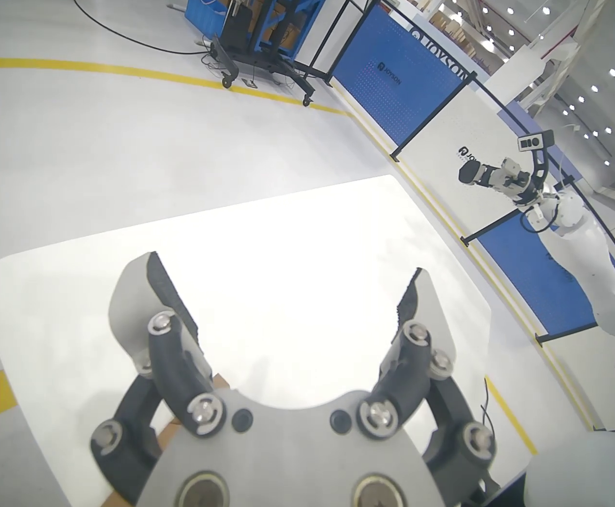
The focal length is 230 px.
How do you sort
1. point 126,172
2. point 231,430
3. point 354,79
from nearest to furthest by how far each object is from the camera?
point 231,430 < point 126,172 < point 354,79

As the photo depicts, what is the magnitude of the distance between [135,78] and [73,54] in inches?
13.18

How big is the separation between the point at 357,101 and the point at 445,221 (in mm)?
2036

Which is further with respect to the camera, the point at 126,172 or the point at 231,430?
the point at 126,172

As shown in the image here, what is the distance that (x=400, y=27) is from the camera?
8.715ft

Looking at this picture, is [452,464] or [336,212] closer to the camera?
[452,464]

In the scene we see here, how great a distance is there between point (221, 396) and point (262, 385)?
21.3 centimetres

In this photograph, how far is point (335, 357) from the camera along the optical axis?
32.1 cm

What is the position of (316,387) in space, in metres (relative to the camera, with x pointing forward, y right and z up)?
(0.281, 0.011, -0.166)

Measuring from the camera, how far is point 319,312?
349mm

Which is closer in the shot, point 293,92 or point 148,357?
point 148,357

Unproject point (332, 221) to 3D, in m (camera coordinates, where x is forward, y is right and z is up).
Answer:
(0.494, 0.052, 0.068)

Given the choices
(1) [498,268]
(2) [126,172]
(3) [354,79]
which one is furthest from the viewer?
(3) [354,79]

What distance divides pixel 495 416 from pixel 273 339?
6.882ft

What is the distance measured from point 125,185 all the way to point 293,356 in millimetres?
1058

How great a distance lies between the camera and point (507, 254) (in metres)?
2.734

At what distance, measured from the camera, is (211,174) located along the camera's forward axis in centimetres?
121.4

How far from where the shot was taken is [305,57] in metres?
2.848

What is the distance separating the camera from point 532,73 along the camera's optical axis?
3276 millimetres

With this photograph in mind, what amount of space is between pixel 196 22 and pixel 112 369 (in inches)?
123.22

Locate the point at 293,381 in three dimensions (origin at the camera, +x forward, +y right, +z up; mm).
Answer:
(267, -16, -151)

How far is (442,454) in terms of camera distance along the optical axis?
62 mm

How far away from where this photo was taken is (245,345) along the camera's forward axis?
257 mm
